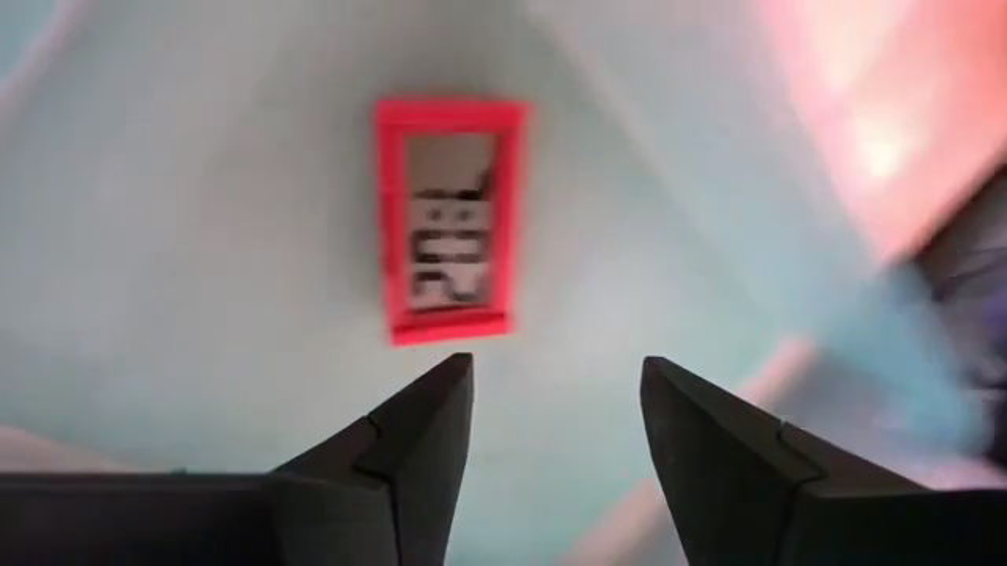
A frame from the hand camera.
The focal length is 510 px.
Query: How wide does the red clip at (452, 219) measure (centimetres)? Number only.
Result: 3.4
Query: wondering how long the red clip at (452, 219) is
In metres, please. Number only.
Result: 0.063
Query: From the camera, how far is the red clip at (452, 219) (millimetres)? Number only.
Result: 129
